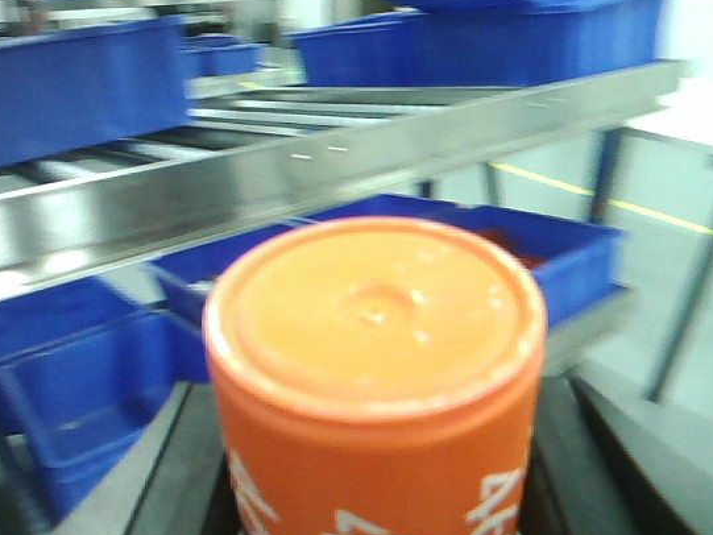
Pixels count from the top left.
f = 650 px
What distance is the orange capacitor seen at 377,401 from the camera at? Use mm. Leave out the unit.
76
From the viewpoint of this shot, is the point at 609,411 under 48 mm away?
no
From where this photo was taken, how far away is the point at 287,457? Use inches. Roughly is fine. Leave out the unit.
3
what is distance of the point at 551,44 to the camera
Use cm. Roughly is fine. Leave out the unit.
114
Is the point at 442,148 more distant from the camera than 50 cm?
yes
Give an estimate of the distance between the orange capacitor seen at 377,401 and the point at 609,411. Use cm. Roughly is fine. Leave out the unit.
5
